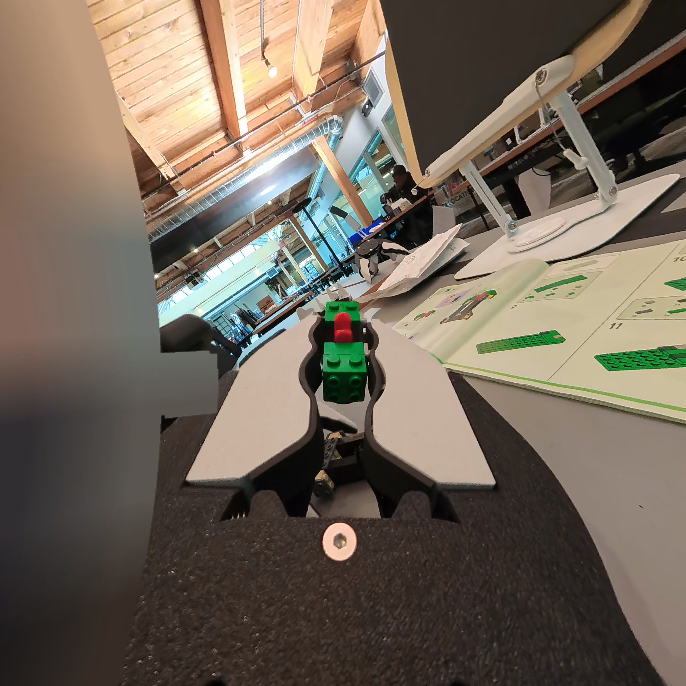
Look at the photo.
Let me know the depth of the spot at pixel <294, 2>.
approximately 331.1 cm
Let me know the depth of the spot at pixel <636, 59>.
approximately 169.7 cm
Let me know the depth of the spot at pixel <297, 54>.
approximately 398.0 cm
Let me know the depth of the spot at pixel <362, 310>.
approximately 73.9 cm
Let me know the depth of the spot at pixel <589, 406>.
approximately 15.4 cm
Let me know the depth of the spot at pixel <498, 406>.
approximately 19.3 cm
